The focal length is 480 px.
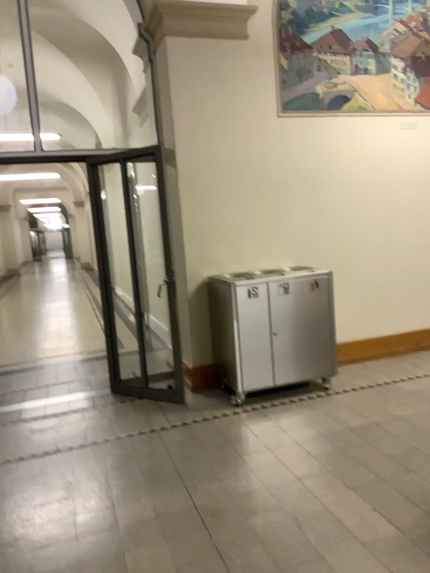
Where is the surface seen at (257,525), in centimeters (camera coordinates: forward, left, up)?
(227, -21, -117)

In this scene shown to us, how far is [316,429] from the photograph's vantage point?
3270 millimetres

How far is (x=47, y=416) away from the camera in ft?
12.8

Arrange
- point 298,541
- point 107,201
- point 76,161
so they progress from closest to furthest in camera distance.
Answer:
point 298,541, point 76,161, point 107,201

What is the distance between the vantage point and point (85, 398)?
4.24 metres

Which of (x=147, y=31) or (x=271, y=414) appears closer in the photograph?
(x=271, y=414)

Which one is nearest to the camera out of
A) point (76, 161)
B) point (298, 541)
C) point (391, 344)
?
point (298, 541)

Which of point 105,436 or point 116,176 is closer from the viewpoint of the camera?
point 105,436

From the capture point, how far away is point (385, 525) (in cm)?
220

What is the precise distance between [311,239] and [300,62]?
1596mm

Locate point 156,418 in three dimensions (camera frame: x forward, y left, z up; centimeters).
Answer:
(370, 44, -107)

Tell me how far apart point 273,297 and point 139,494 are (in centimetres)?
177

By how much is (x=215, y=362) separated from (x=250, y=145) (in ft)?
6.45

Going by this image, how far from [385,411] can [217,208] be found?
213 cm

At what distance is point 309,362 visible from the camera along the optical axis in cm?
391

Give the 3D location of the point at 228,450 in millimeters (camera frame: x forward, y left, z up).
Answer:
(3092, -93, -1099)

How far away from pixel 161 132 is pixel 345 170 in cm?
176

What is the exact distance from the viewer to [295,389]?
4.00 m

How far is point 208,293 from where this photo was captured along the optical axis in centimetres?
420

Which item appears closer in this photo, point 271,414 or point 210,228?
point 271,414

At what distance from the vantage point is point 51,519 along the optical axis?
2465 mm

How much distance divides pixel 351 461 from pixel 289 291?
141 centimetres

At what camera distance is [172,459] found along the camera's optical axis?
9.92 ft
